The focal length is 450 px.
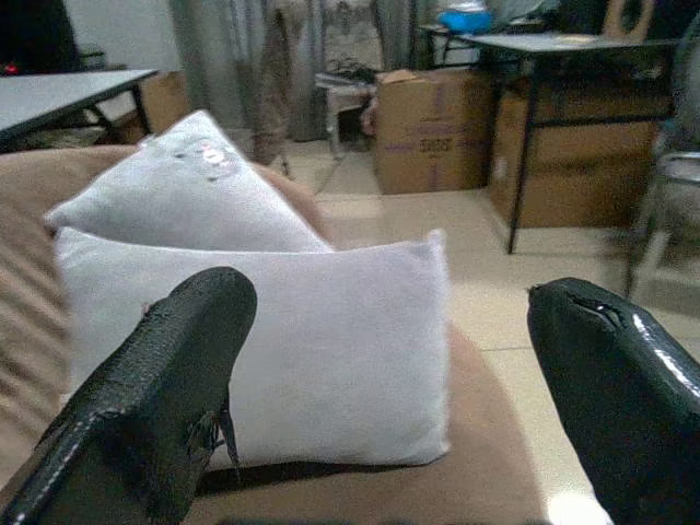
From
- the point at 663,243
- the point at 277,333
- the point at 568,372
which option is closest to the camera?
the point at 568,372

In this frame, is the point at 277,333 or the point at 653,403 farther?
the point at 277,333

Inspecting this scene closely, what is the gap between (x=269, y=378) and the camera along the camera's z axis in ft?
1.449

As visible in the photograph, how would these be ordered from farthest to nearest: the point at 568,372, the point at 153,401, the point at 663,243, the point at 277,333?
the point at 663,243
the point at 277,333
the point at 568,372
the point at 153,401

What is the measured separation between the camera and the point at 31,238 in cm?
54.0

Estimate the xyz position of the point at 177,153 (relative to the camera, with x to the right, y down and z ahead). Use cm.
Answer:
(-24.4, -15.1, 61.5)

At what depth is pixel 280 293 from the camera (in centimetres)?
46.5

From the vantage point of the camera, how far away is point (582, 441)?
0.083m

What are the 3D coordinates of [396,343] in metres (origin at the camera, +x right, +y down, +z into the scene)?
(0.044, 0.086, 0.473)

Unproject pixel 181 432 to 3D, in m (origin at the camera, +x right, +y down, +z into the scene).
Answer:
(-0.027, 0.026, 0.068)

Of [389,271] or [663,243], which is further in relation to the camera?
[663,243]

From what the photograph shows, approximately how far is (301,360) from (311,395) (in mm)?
37

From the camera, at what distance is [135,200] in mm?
563

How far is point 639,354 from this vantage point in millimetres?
68

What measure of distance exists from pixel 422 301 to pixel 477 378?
0.744 ft

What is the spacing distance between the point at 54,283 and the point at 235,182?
0.255 metres

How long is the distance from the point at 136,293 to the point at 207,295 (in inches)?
16.47

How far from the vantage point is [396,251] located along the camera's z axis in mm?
504

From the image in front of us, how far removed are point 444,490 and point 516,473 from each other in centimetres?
10.2

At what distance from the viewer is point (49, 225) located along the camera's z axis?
0.542m

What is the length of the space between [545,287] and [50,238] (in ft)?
2.042

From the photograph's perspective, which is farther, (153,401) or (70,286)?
(70,286)

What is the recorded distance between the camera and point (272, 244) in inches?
24.51
